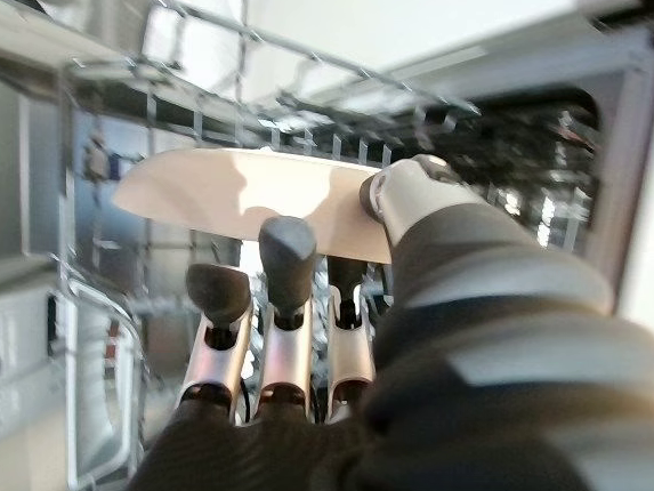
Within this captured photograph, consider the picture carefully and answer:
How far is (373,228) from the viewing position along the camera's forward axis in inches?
4.70

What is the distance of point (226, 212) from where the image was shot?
117 mm

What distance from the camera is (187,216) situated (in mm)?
116

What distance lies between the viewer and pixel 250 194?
11.7cm

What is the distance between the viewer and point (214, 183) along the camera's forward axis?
11.7cm

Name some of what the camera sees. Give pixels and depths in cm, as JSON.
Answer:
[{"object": "plate", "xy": [240, 191], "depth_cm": 11.7}]

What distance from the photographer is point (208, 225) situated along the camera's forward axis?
0.381 feet

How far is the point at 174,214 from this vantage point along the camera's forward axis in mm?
116
